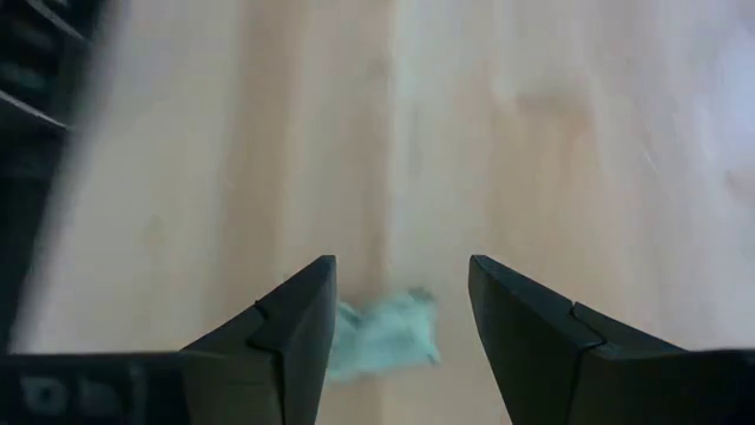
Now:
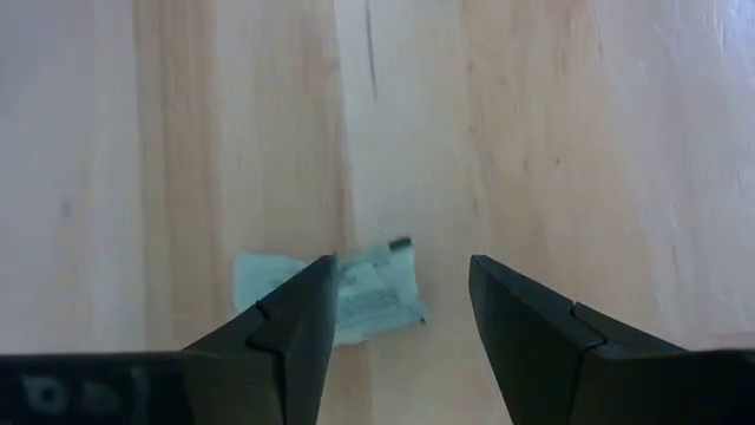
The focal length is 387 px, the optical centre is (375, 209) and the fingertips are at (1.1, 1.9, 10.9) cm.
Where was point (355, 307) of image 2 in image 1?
[377, 343]
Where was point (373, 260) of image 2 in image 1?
[398, 303]
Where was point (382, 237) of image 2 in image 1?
[408, 284]
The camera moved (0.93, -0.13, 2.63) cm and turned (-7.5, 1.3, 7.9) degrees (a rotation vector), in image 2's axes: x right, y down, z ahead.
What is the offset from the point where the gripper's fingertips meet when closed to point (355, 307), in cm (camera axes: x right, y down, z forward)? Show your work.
In image 1: (377, 343)
Lens distortion: small
With the camera's turn undone = (377, 343) rotated by (7.5, -1.3, -7.9) degrees = (383, 288)
Parallax in x = 383 − 355 = 28 px
Pixels from centre = 383 − 375 = 8 px
Depth = (focal length × move right − pixels from centre × move ahead) / parallax = (387 × 0.93 − 8 × 2.63) / 28 = (359.91 − 21.04) / 28 = 338.87 / 28 = 12.1 cm
Right of the camera = (x − centre x) × depth / focal length = (355 − 375) × 12.1 / 387 = -0.6 cm
Down from the camera = (y − centre y) × depth / focal length = (307 − 209) × 12.1 / 387 = 3.1 cm
Offset = (right, down, depth) − fingertips = (-0.6, 3.1, 12.1) − (1.1, 1.9, 10.9) = (-1.7, 1.2, 1.2) cm
Would the fingertips close on that exact spot? maybe
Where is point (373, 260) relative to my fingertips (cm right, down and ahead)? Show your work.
In image 1: (398, 303)
Lens distortion: small
With the camera's turn undone = (398, 303) rotated by (7.5, -1.3, -7.9) degrees = (398, 247)
Parallax in x = 398 − 373 = 25 px
Pixels from centre = 398 − 375 = 23 px
Depth = (focal length × move right − pixels from centre × move ahead) / parallax = (387 × 0.93 − 23 × 2.63) / 25 = (359.91 − 60.49) / 25 = 299.42 / 25 = 12.0 cm
Right of the camera = (x − centre x) × depth / focal length = (373 − 375) × 12.0 / 387 = -0.1 cm
Down from the camera = (y − centre y) × depth / focal length = (260 − 209) × 12.0 / 387 = 1.6 cm
Offset = (right, down, depth) − fingertips = (-0.1, 1.6, 12.0) − (1.1, 1.9, 10.9) = (-1.2, -0.3, 1.1) cm
Would the fingertips close on that exact spot? maybe
